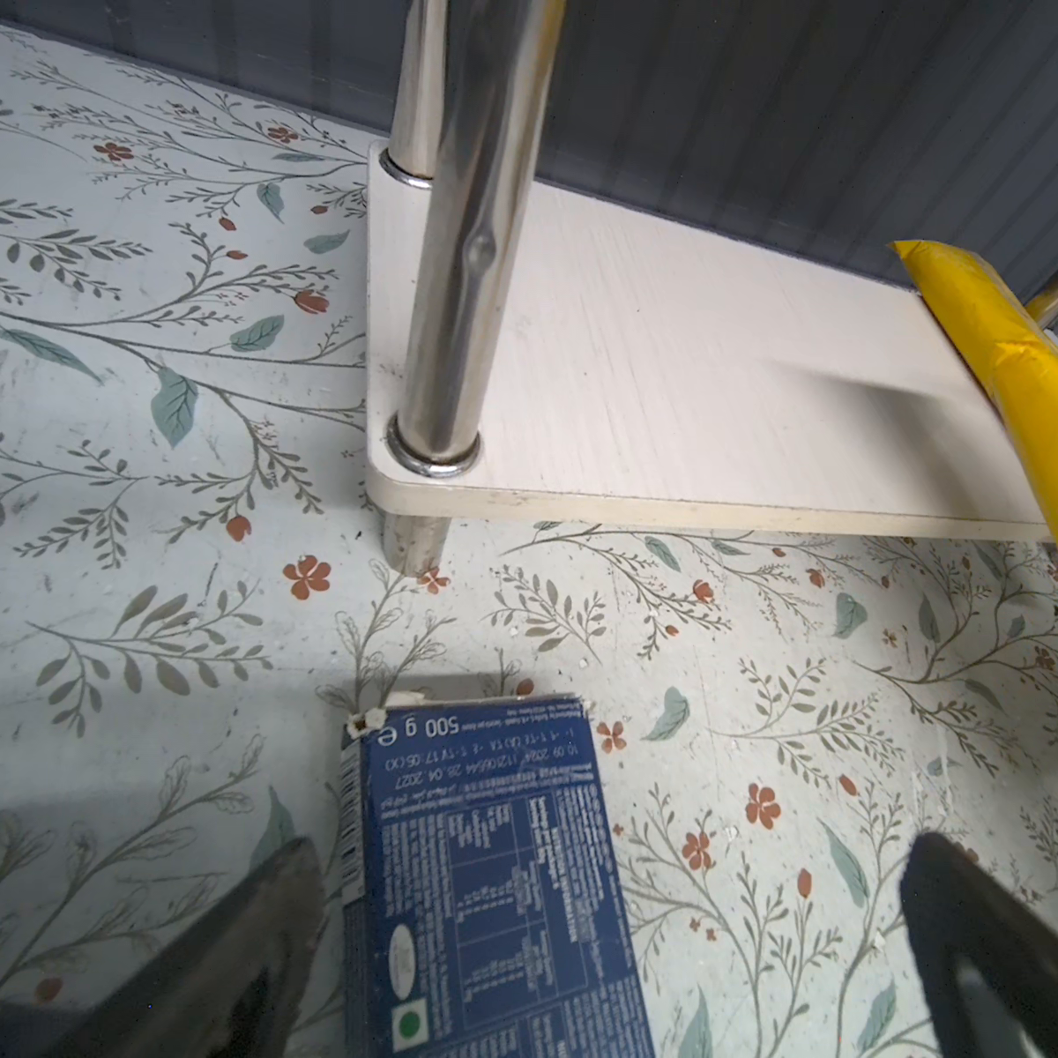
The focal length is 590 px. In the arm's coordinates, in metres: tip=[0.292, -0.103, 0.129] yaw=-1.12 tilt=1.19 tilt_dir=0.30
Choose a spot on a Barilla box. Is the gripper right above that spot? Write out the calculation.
Barilla box: at (491, 953)
Where the gripper would land: (498, 939)
Offset right in the picture ≈ -0.003 m
Offset up in the picture ≈ -0.003 m
Picture right, in the arm's axes = (cos(yaw), sin(yaw)) = (cos(-1.12), sin(-1.12)) = (0.436, -0.900)
Picture up, in the arm's axes = (-sin(yaw), cos(yaw)) = (0.900, 0.436)
Move = offset right × picture right + offset up × picture up = -0.003 × (0.436, -0.900) + (-0.003) × (0.900, 0.436) = (-0.004, 0.001) m
New position = tip + move = (0.292, -0.103) + (-0.004, 0.001) = (0.288, -0.102) m
Distance to move = √((-0.004)² + 0.001²) = 0.004 m
Lined up (within 0.02 m)? 0.004 < 0.02, so yes
